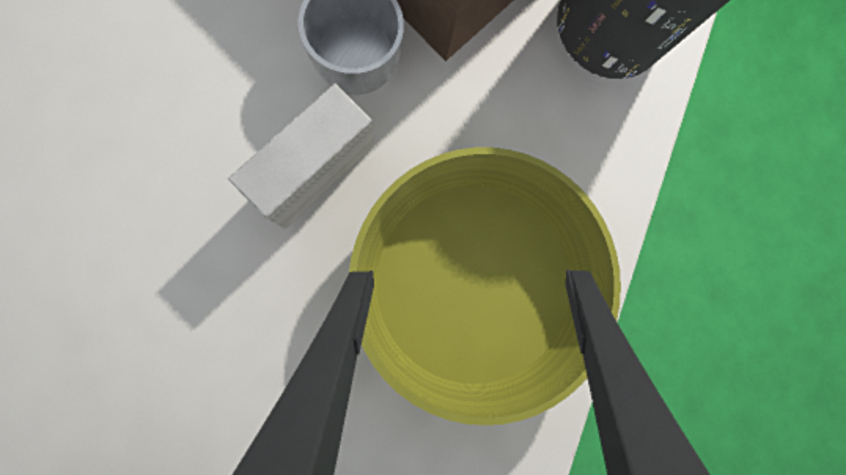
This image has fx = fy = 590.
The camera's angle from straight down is 6 degrees.
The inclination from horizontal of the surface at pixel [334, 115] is 0 degrees.
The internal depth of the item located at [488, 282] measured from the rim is 4.0 centimeters.
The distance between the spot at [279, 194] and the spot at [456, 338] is 11.7 centimeters.
